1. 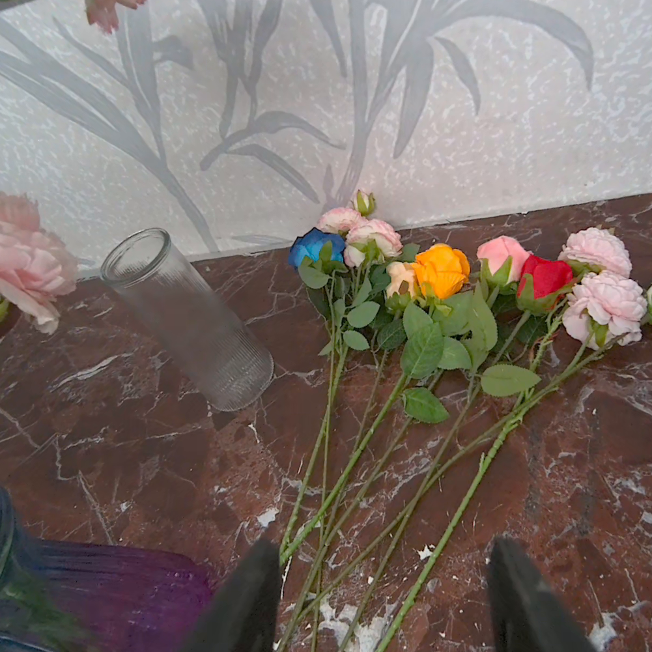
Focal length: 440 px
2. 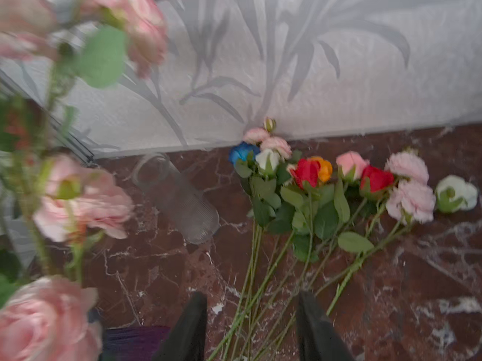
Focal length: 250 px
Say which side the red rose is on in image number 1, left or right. Right
